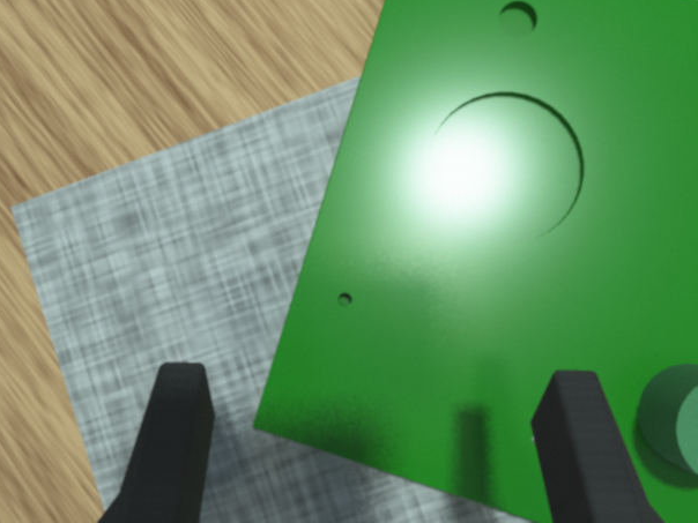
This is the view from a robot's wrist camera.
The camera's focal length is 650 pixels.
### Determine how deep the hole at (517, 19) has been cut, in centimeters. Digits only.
0.5

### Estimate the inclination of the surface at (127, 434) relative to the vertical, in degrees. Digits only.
90

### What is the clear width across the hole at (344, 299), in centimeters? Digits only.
0.5

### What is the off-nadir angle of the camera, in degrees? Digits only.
4

